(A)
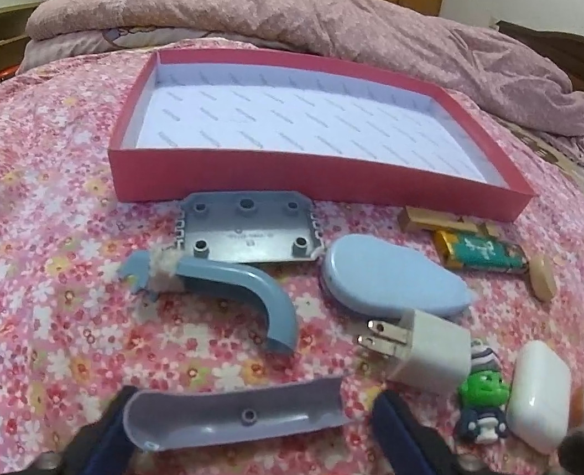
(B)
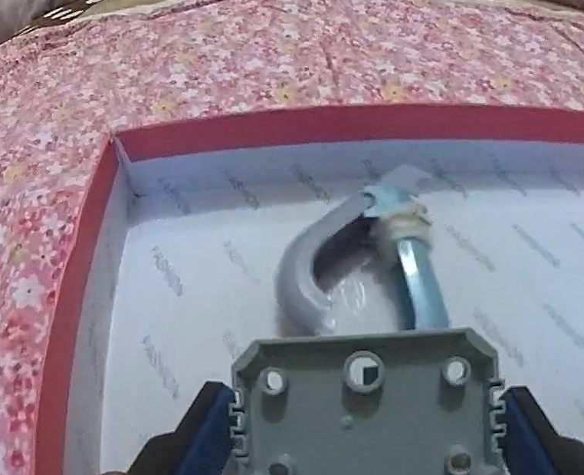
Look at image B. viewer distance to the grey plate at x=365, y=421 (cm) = 10.7
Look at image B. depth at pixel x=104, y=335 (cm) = 14.3
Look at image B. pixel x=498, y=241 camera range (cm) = 16.0
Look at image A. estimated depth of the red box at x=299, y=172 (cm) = 17.1
